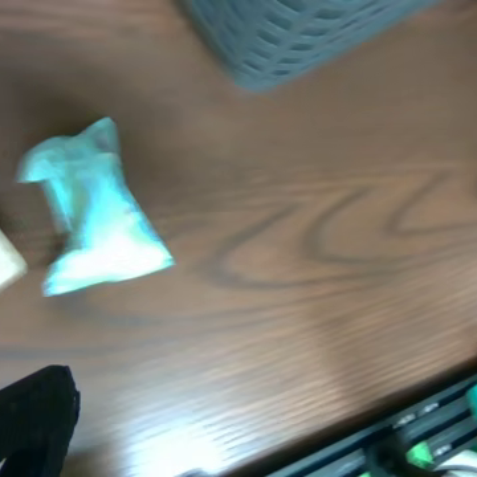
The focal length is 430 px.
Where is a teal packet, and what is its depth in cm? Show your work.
Pixel: (115, 252)
Edge pixels: (57, 137), (110, 281)
Apparent span = √((110 - 57)² + (281 - 137)²) = 153 px
Real span ≈ 11.0 cm
Distance = focal length · real span / apparent span = 430 · 11.0 / 153 = 30.9 cm
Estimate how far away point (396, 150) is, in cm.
46.0
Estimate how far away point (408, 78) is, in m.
0.485
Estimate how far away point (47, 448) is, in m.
0.088
